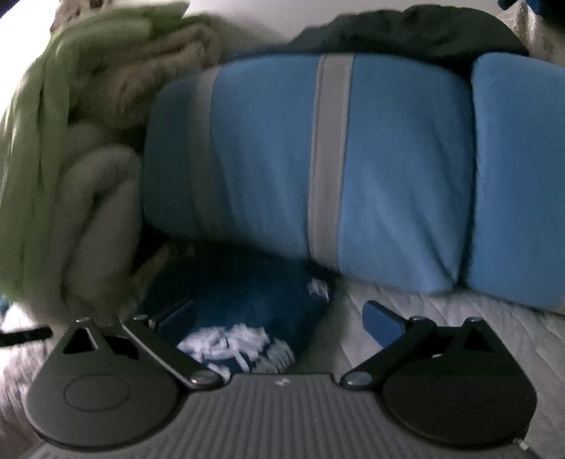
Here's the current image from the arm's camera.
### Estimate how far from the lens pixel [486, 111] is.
0.213 m

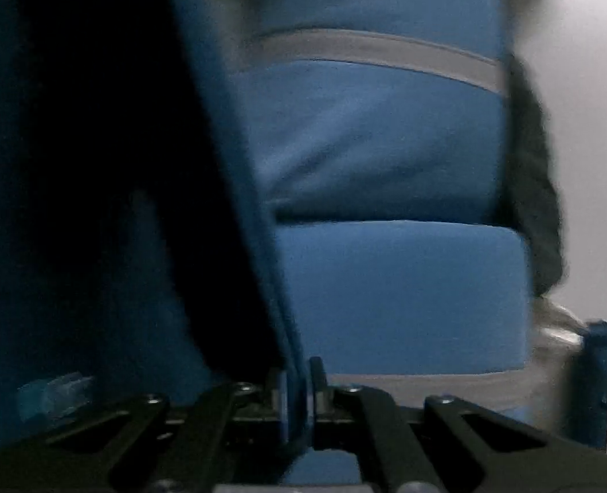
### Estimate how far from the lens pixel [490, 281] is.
0.421 m

